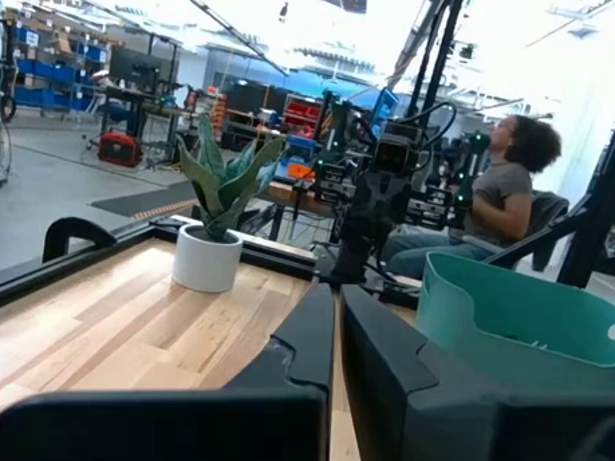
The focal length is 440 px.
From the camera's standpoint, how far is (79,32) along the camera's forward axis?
5.37m

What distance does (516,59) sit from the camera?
467.6cm

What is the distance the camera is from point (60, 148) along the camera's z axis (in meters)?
5.29

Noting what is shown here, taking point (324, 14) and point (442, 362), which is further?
point (324, 14)

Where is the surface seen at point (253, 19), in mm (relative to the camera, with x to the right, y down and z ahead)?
(-650, -2555, 5232)

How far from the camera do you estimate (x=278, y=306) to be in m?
0.64

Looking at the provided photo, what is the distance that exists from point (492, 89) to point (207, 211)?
16.411 feet

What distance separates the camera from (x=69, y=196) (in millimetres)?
3750

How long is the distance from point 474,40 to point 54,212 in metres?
4.54

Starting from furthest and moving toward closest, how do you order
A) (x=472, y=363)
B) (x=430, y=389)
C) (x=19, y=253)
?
(x=19, y=253) > (x=472, y=363) > (x=430, y=389)

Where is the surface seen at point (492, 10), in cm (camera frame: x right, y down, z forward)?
(199.9, -238.5, 465.9)

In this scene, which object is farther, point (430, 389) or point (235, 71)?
point (235, 71)

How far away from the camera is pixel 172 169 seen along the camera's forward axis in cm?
566.9

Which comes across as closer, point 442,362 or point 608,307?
point 442,362

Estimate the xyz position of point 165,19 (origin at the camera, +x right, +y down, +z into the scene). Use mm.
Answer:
(-1777, -2638, 5389)

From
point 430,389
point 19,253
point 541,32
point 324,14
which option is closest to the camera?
point 430,389

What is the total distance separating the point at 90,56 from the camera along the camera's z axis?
18.164 feet

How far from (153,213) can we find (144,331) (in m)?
3.48

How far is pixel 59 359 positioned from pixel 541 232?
70.3cm

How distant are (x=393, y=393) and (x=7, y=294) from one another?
0.54 meters

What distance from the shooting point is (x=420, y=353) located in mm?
70

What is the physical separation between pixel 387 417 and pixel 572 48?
17.952 ft

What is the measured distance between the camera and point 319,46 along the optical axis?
5.13m
